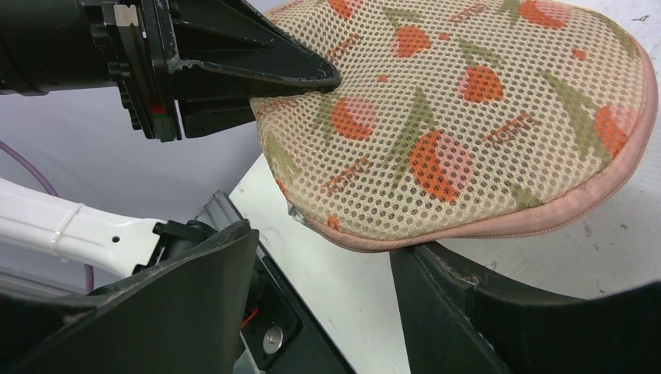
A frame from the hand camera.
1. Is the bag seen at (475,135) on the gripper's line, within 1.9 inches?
No.
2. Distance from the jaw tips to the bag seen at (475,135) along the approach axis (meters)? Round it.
About 0.01 meters.
